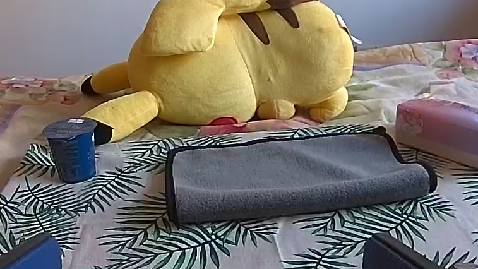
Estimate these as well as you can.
Relative to the blue cylindrical container @ [72, 137], tell me if the large yellow plush is right or left in the image.
Answer:
Right.
Quick check: is the blue cylindrical container @ [72, 137] less than 70 mm wide? (yes/no)
Answer:
Yes.
Should the blue cylindrical container @ [72, 137] go down or up in the frame in order to reach the large yellow plush?
Answer:
Up.
